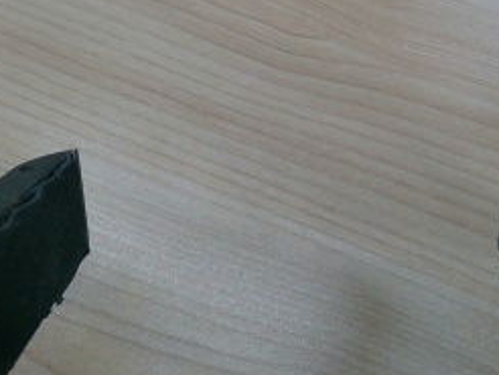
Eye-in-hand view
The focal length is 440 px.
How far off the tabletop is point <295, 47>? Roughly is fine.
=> Its height is 0 millimeters.
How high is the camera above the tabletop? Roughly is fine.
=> It's 125 millimeters up.
